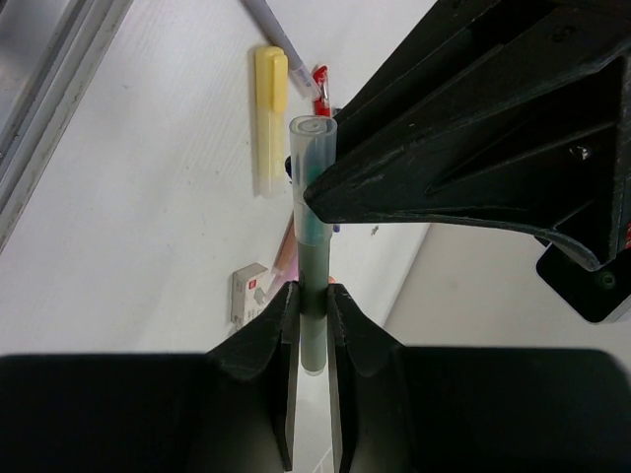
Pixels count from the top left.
> Ignore everything else; how wide is the yellow marker?
0.021 meters
> Let me know the length of the yellow marker.
[1] 0.033 meters
[2] 0.120 meters
[3] 0.063 meters
[4] 0.018 meters
[2] 0.120 meters
